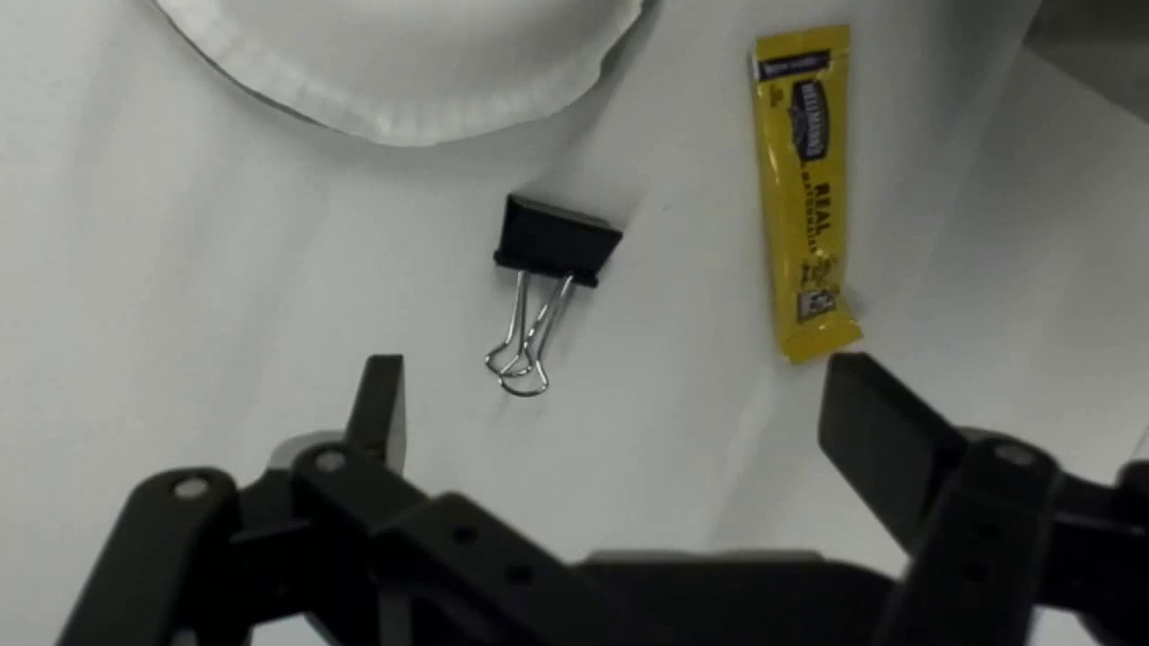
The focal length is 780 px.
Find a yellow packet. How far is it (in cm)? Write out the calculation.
Position in the image: (800, 61)
Endpoints: (800, 32), (814, 358)
Size in pixels = √((814 - 800)² + (358 - 32)²) = 326 px
True size ≈ 10.7 cm
Distance = focal length · true size / size in pixels = 780 · 10.7 / 326 = 25.6 cm
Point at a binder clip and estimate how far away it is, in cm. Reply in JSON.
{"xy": [559, 242], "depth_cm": 22.7}
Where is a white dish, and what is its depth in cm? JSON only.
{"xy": [417, 13], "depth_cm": 16.5}
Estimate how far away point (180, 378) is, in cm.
21.6
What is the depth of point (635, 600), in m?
0.08
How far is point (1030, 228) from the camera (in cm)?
28.5
